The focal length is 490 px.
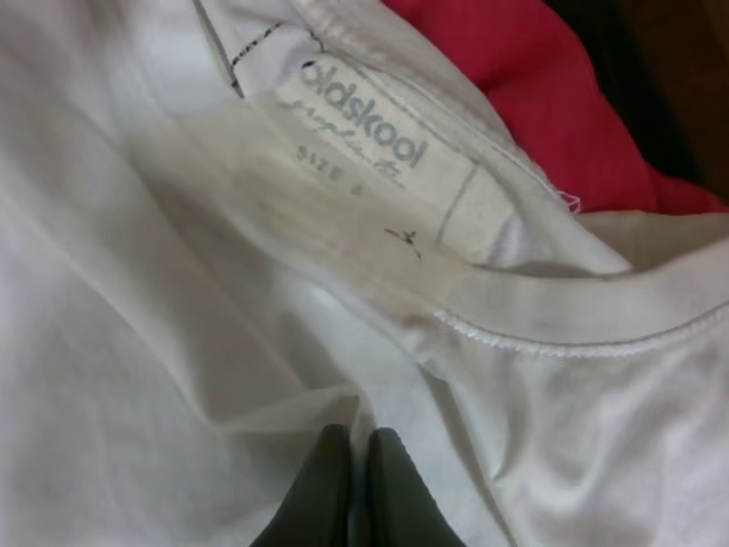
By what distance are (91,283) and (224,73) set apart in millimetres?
52

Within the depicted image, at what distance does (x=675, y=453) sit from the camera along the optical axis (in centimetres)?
12.1

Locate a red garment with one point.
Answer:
[529,91]

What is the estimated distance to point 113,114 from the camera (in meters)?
0.104

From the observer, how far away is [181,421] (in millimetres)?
102

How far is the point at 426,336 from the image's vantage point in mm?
110

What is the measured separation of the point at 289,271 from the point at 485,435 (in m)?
0.058

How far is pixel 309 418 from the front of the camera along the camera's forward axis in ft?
0.340

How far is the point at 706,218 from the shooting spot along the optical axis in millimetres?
132

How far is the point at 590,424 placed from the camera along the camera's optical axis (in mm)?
117

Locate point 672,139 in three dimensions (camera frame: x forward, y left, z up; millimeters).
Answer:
(158, -98, 43)

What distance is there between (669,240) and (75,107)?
0.475 ft

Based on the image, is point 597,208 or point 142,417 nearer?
point 142,417

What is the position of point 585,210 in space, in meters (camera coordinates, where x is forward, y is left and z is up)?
(0.132, -0.059, 0.017)

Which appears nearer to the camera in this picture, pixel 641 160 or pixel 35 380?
pixel 35 380

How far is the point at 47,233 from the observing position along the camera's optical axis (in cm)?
9.6

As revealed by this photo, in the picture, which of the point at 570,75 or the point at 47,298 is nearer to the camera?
the point at 47,298

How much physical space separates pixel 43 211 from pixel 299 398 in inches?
2.51

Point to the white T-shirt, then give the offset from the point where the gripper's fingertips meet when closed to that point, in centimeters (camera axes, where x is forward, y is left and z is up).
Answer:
[104,274], offset (0.3, 5.1, 3.4)
